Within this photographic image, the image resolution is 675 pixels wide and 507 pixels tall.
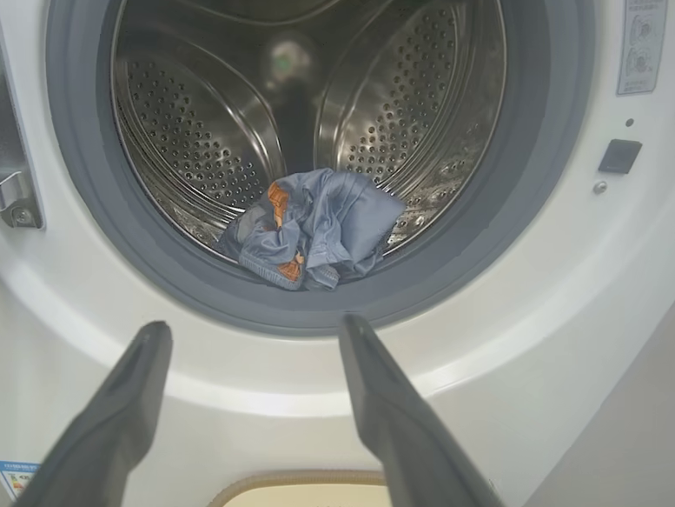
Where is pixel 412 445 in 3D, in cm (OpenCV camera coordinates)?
(1.2, 3.2, 7.0)

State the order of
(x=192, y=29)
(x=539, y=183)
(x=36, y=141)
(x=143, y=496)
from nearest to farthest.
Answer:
1. (x=36, y=141)
2. (x=539, y=183)
3. (x=143, y=496)
4. (x=192, y=29)

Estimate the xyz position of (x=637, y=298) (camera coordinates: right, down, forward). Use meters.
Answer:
(0.234, 0.037, 0.365)

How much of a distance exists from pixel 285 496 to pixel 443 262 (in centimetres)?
28.5

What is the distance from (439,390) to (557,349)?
0.336 ft

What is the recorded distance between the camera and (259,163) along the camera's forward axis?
63.8cm

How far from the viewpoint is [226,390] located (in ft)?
1.22

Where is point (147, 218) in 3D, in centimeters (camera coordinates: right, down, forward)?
(-14.3, -2.7, 30.8)

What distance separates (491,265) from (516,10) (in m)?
0.17

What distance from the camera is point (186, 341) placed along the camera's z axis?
0.34m

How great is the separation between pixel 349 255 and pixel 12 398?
12.87 inches

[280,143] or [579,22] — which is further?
[280,143]

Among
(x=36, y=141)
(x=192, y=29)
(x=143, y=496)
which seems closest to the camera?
(x=36, y=141)

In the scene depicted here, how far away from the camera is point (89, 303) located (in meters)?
0.31

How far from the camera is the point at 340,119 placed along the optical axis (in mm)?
633

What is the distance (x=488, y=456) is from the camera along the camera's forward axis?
453 millimetres

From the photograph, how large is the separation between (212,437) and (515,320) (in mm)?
291

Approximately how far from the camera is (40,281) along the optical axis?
0.955 feet

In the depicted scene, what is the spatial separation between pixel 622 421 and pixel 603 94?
26.89 inches

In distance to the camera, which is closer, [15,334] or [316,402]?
[15,334]

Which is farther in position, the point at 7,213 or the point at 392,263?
the point at 392,263

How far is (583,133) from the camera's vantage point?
0.31m

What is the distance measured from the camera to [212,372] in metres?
0.36
